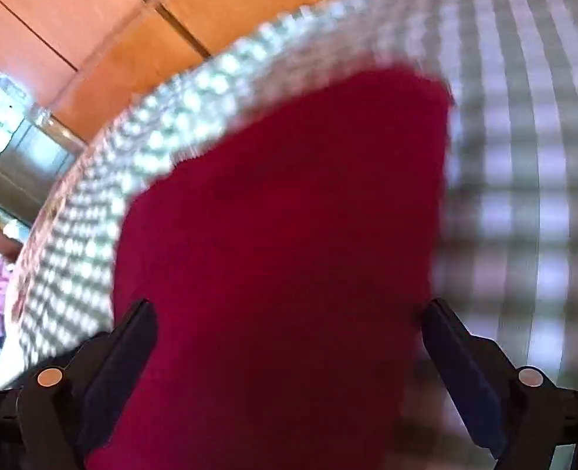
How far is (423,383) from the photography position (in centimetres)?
11.5

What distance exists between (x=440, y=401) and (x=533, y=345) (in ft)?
0.122

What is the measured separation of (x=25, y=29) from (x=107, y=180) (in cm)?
54.6

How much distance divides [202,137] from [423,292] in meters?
0.274

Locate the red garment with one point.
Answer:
[280, 255]

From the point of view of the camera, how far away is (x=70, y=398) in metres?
0.065

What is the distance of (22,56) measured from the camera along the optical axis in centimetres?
65.6

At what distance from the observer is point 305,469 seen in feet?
0.362

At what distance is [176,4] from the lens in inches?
19.68

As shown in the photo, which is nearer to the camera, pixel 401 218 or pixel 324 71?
pixel 401 218

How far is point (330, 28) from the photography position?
0.304 m

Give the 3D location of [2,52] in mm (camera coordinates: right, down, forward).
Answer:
(-773, -462, 643)

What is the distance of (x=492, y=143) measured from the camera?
14.6 centimetres

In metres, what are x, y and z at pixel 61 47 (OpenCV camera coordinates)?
(-0.523, -0.411, 0.619)

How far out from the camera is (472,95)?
16.6cm

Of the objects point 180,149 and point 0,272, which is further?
point 0,272

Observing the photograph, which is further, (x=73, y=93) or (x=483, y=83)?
(x=73, y=93)

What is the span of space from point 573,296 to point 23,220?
323.8 cm
